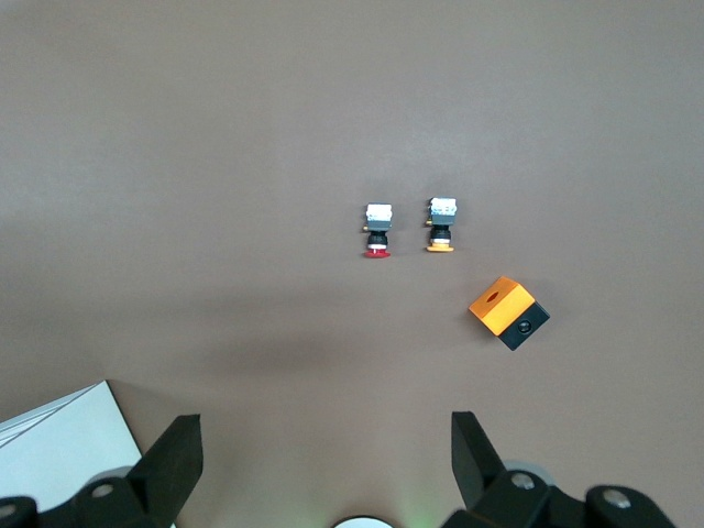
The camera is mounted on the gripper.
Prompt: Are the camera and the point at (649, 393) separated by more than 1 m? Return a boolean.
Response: False

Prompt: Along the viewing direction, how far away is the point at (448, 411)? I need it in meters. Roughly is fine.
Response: Around 0.68 m.

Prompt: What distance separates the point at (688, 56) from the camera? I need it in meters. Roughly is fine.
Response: Around 0.60 m.

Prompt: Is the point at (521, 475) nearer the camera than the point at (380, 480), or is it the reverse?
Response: The point at (521, 475).

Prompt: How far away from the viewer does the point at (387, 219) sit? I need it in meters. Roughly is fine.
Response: Around 0.61 m.

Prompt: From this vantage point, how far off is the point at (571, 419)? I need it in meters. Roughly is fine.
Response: Around 0.68 m.

